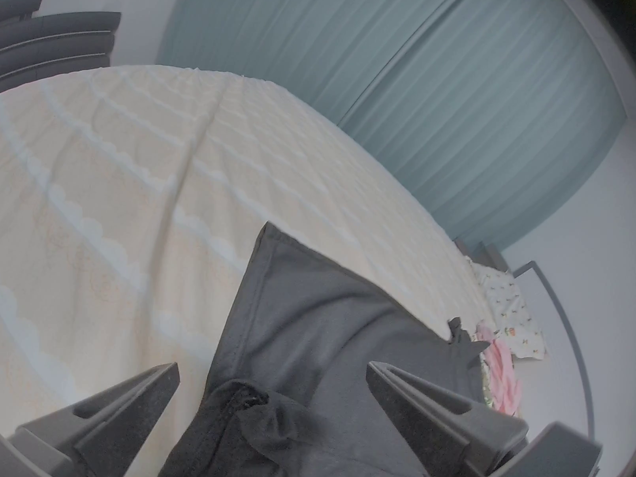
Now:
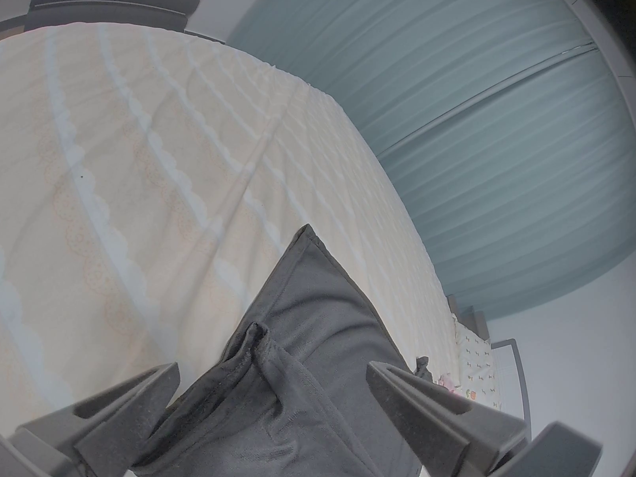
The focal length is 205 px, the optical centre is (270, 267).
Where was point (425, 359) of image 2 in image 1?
[457, 321]
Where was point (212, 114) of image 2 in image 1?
[124, 138]
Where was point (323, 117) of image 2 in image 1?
[265, 102]
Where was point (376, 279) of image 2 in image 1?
[376, 254]
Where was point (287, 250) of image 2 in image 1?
[250, 263]
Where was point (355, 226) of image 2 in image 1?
[333, 202]
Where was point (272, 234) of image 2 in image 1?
[223, 251]
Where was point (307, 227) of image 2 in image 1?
[268, 225]
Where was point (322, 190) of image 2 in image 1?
[281, 175]
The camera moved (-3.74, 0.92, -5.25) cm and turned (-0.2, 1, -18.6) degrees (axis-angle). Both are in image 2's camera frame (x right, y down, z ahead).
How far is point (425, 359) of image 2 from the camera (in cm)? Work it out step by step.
Match in image 1: (457, 321)
Lens distortion: too large to triangulate
Estimated depth ≈ 38.7 cm
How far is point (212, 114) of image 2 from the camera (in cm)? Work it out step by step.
Match in image 1: (124, 138)
Lens distortion: too large to triangulate
Estimated depth ≈ 22.9 cm
